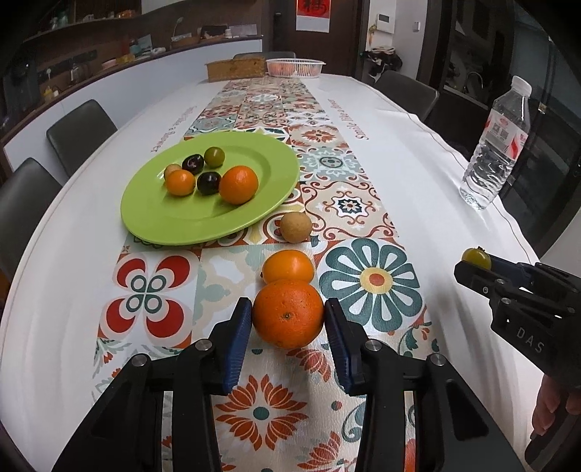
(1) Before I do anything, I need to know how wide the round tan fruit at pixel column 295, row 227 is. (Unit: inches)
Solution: 1.1 inches
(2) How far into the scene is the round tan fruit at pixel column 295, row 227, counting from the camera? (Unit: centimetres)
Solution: 18.4 centimetres
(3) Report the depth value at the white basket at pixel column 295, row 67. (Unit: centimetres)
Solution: 71.5 centimetres
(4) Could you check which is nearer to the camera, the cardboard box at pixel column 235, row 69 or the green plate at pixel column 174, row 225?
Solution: The green plate
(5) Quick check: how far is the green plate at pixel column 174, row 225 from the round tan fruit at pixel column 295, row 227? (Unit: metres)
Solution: 0.114 metres
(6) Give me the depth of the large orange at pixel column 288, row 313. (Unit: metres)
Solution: 0.107 metres
